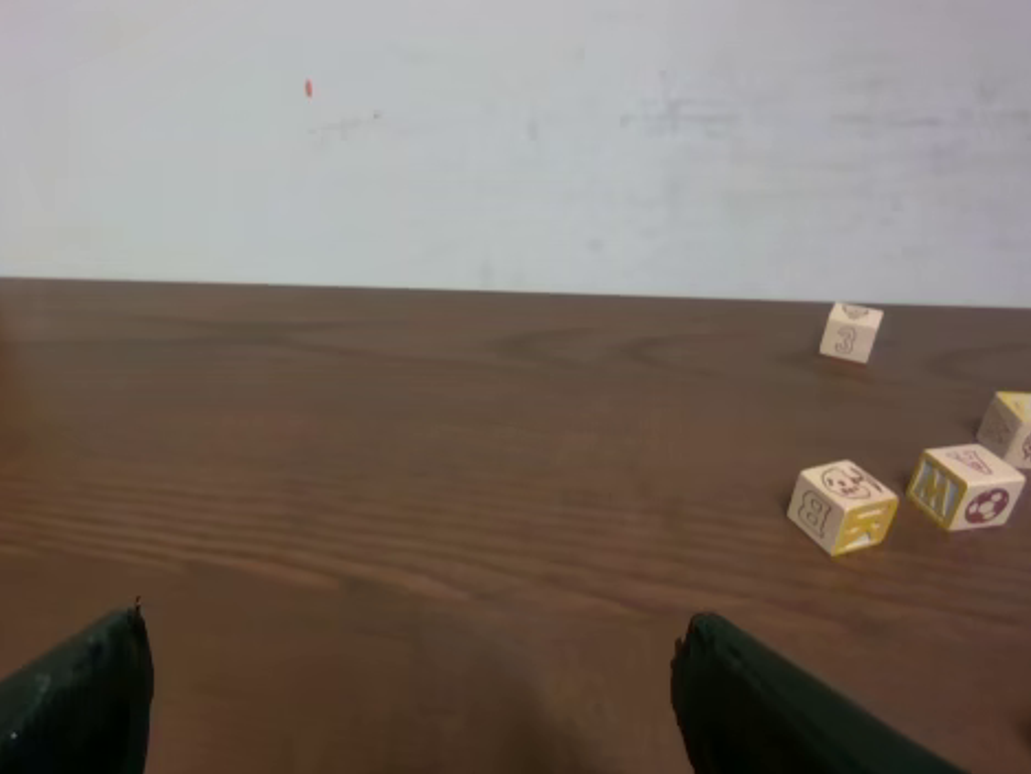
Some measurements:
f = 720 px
The pale cube seen at (x=968, y=484) appears at a camera distance of 330 millimetres.
The true width of the white bee block seen at (x=840, y=502) is 47 millimetres.
Measured from the camera, the white bee block seen at (x=840, y=502) is 323 millimetres away.
